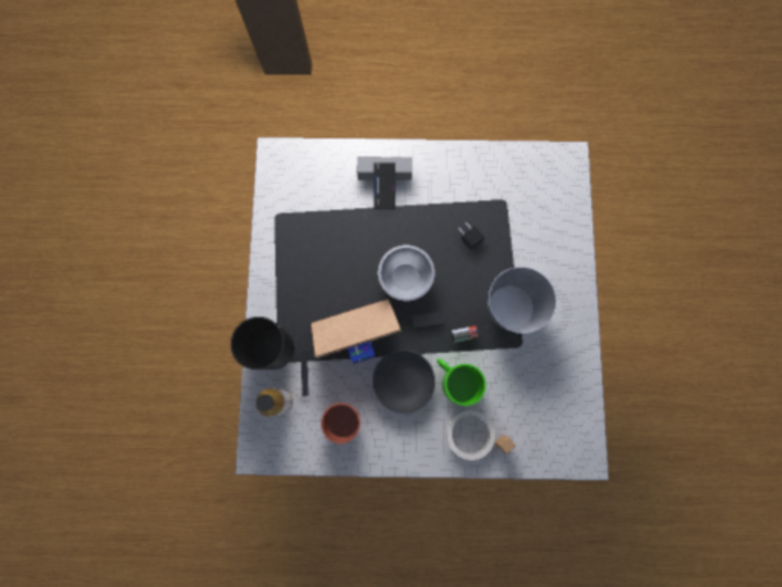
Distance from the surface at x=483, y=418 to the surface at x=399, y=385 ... 18.0cm
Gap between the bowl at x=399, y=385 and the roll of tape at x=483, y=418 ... 5.9cm
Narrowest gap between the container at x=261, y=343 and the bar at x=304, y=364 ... 1.4cm
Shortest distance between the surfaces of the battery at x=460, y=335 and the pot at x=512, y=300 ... 3.7cm
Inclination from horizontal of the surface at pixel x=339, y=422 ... 0 degrees
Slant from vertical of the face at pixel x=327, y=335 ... 41 degrees
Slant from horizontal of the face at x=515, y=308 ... 0 degrees
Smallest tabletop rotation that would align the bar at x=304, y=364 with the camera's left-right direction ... 86 degrees
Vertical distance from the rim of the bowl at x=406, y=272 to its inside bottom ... 4.8cm
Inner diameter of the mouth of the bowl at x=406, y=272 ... 10.5cm
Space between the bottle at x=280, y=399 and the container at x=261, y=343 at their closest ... 3.5cm
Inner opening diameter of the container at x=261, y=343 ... 9.2cm
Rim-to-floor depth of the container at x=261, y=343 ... 13.1cm
